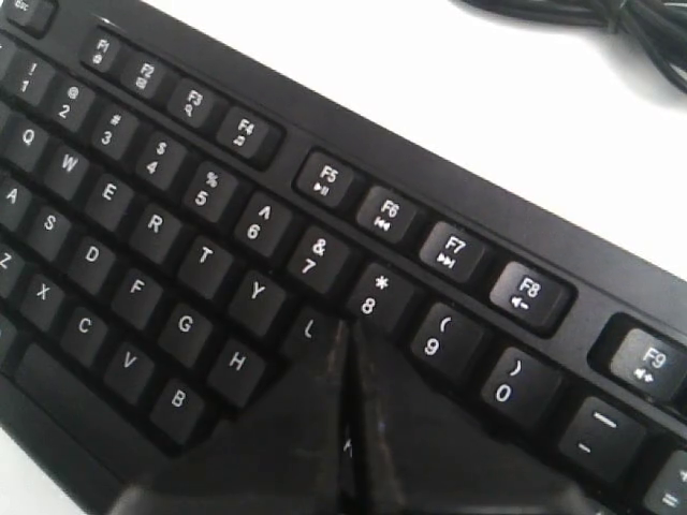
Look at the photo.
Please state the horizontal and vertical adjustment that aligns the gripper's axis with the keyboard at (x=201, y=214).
left by 4.2 centimeters and up by 2.6 centimeters
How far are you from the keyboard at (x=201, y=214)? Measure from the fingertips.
about 6.6 centimeters
